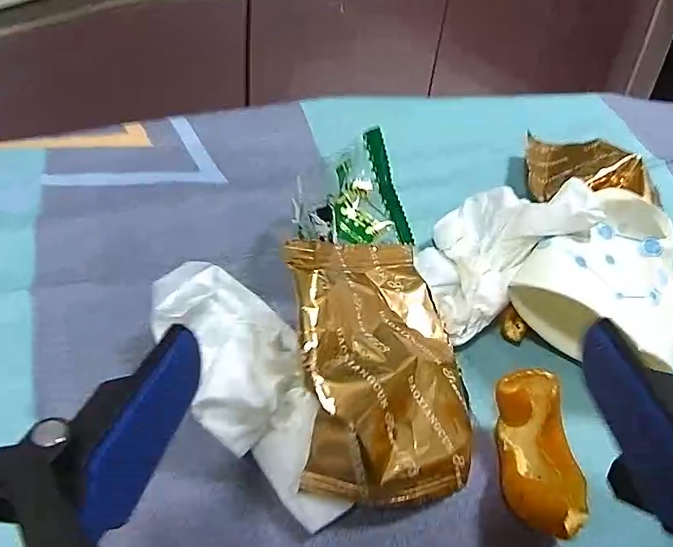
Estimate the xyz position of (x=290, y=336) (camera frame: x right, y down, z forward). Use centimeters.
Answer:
(-1.7, 2.3, 18.2)

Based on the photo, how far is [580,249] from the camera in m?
0.19

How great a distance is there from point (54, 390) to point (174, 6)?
1.376 feet

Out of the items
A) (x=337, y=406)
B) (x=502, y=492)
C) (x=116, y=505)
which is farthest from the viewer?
(x=502, y=492)

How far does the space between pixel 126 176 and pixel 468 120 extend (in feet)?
0.74

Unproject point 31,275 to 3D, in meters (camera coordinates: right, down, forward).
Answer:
(-0.148, 0.007, 0.211)

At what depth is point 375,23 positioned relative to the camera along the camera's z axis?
0.62 meters

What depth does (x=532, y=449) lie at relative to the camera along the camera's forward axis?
16.4 cm

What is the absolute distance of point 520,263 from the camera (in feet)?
0.68

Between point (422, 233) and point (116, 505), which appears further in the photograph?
point (422, 233)

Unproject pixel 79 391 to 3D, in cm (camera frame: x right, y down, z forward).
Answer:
(-10.2, 5.0, 17.9)

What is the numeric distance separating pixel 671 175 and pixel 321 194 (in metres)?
0.27

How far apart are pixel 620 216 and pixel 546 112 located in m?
0.17

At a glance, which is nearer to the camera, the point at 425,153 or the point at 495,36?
the point at 425,153

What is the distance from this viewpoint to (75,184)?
25.3 cm

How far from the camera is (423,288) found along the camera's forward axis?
0.652ft

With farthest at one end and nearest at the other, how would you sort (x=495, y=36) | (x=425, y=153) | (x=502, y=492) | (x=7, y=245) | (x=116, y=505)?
(x=495, y=36) → (x=425, y=153) → (x=7, y=245) → (x=502, y=492) → (x=116, y=505)

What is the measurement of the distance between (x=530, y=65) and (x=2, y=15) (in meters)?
0.97

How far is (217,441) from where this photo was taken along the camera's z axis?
0.17 metres

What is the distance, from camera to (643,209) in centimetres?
20.2

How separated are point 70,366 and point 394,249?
14.6cm

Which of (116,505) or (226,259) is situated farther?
(226,259)

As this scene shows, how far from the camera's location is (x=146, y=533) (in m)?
0.15
